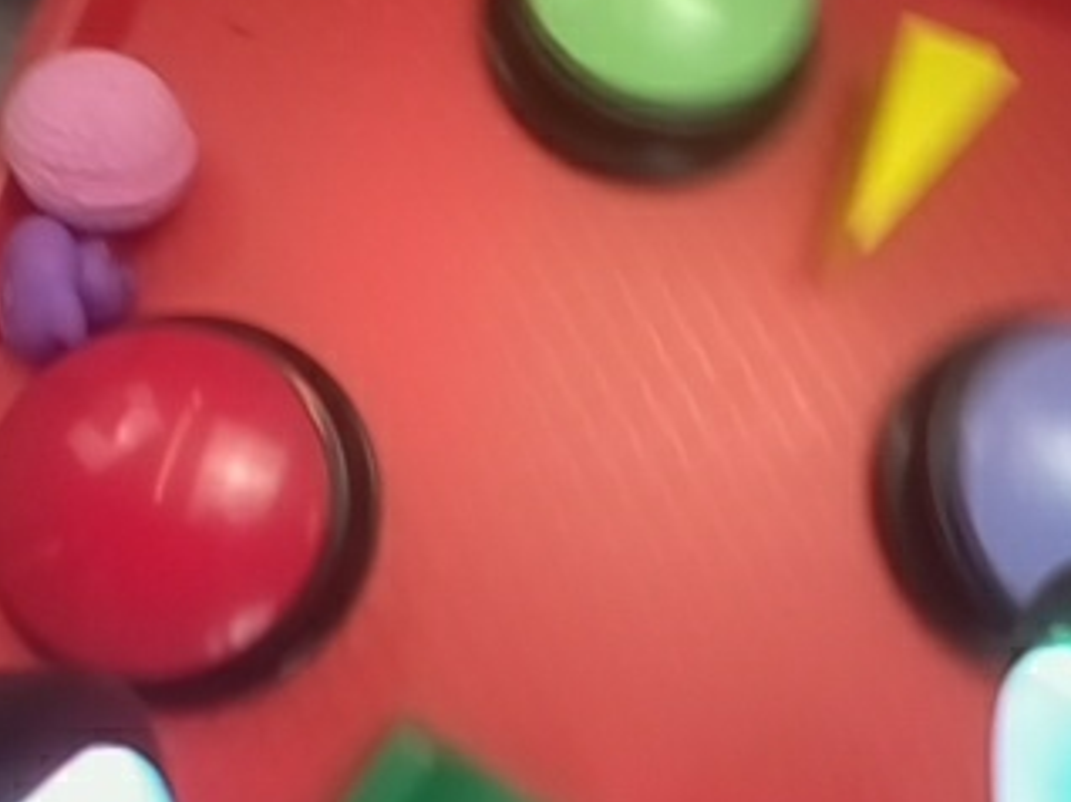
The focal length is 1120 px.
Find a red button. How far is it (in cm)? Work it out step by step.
Pixel: (156, 490)
Endpoints: (158, 325), (158, 682)
Size in pixels = 682 - 325 = 357 px
Real size ~ 7.4 cm
Distance = focal length * real size / size in pixels = 1120 * 7.4 / 357 = 23.2 cm
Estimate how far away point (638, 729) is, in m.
0.253
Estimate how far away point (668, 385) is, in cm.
27.4
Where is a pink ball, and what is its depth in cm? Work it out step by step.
Pixel: (95, 136)
Endpoints: (55, 57), (139, 226)
Size in pixels = sqrt((139 - 55)**2 + (226 - 57)**2) = 189 px
Real size ~ 4.3 cm
Distance = focal length * real size / size in pixels = 1120 * 4.3 / 189 = 25.5 cm
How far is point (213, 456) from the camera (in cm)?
22.7
